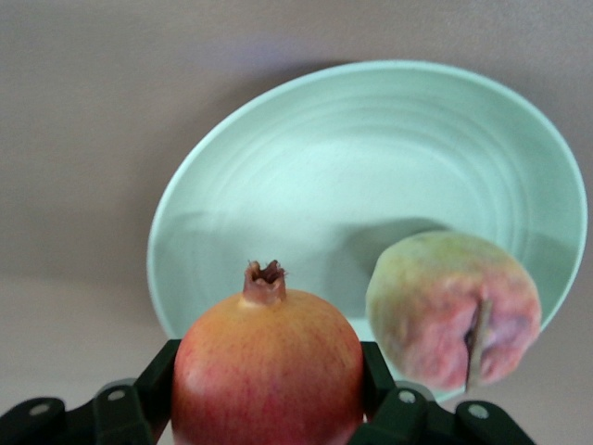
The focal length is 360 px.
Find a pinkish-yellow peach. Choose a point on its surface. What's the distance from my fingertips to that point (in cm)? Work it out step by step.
Where the fingertips would meet: at (275, 354), depth ≈ 16.4 cm
Pinkish-yellow peach: at (453, 311), depth ≈ 15.1 cm
Ahead = object depth - fingertip depth = 15.1 - 16.4 = -1.3 cm
Right of the fingertips ≈ 7.6 cm
Down from the fingertips ≈ -2.3 cm
Straight-line distance = √(ahead² + right² + down²) = √((-1.3)² + 7.6² + (-2.3)²) = 8.0 cm
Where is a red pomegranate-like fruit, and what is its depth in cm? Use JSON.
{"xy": [266, 371], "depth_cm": 11.0}
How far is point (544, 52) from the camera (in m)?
0.166
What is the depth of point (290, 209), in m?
0.193
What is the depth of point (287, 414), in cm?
10.6
